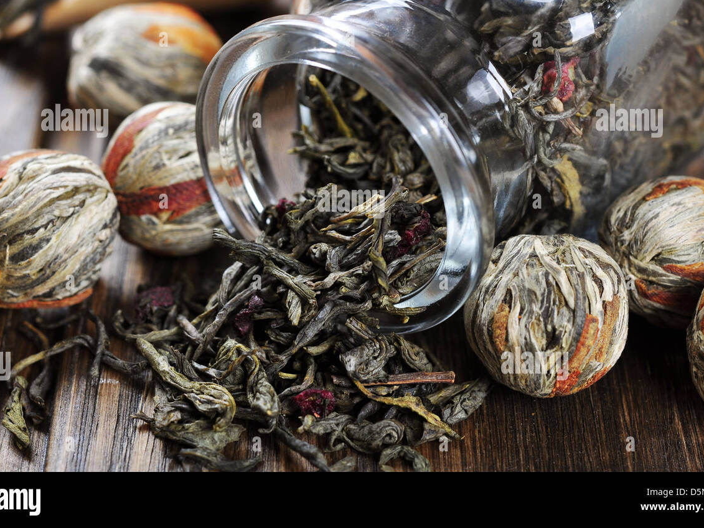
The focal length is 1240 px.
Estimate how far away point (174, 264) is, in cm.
21.0
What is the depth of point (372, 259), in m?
0.180
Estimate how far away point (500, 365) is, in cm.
17.8
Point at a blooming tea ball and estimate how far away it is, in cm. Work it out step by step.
Pixel: (548, 315)
Edges: (505, 385), (591, 242)
Span in the image = sqrt((591 - 505)^2 + (385 - 242)^2) = 167 px
Physical span: about 2.4 cm
Depth = focal length * physical span / span in the image = 1240 * 2.4 / 167 = 17.8 cm
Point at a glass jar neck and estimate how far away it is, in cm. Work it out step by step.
Pixel: (398, 82)
Edges: (211, 63), (526, 188)
Span in the image = sqrt((526 - 211)^2 + (188 - 63)^2) = 339 px
Physical span: about 4.9 cm
Depth = focal length * physical span / span in the image = 1240 * 4.9 / 339 = 17.9 cm
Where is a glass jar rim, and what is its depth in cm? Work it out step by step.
Pixel: (393, 95)
Edges: (226, 44), (493, 245)
Span in the image = sqrt((493 - 226)^2 + (245 - 44)^2) = 334 px
Physical span: about 4.6 cm
Depth = focal length * physical span / span in the image = 1240 * 4.6 / 334 = 17.1 cm
